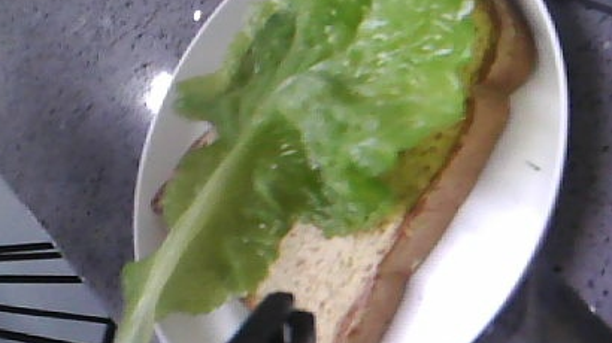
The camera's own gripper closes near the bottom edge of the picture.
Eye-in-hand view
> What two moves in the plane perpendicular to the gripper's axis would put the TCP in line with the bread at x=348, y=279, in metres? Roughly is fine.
Left 0.02 metres, down 0.05 metres.
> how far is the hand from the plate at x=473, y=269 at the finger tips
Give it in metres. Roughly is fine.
About 0.11 metres.
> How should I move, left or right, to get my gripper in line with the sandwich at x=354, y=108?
Left.
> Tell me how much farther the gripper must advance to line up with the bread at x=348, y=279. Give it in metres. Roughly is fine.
About 0.10 metres.
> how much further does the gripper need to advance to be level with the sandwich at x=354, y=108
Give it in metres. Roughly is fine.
About 0.10 metres.
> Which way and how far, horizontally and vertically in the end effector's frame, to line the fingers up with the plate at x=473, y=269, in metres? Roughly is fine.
Right 0.02 metres, down 0.04 metres.
